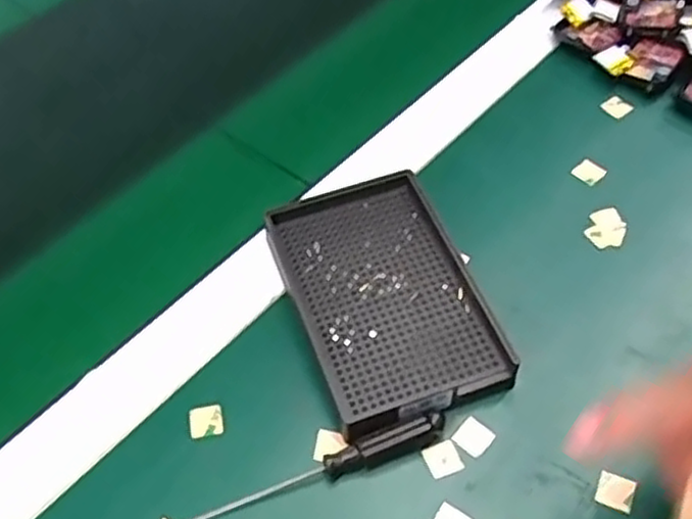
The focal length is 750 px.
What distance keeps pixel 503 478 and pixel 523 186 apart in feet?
0.600

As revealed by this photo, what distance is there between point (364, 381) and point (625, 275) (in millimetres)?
161

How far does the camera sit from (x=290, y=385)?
374mm

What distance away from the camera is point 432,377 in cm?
36.1

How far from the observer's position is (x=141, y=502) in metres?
0.343

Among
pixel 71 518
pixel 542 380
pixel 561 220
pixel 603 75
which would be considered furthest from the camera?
pixel 603 75

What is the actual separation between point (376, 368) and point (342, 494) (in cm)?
6.2

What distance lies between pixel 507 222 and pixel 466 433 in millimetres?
135

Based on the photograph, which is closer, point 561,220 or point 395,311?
point 395,311

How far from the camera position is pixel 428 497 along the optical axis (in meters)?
0.339

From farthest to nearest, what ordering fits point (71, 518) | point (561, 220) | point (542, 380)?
1. point (561, 220)
2. point (542, 380)
3. point (71, 518)

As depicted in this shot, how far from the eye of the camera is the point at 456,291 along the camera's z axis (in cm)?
39.0

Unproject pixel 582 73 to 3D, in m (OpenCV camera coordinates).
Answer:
(0.157, -0.124, 0.502)

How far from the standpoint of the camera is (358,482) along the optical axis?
13.53 inches

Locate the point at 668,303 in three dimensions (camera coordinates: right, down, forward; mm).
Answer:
(173, 24, 403)

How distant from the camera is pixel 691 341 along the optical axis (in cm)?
38.6

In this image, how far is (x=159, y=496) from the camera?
0.345m

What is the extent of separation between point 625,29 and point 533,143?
0.374 ft

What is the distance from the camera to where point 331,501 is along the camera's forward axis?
13.36 inches

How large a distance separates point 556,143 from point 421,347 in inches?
7.03

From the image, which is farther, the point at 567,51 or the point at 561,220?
the point at 567,51

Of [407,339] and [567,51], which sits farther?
[567,51]

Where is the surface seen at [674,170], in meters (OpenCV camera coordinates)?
(0.198, -0.054, 0.457)
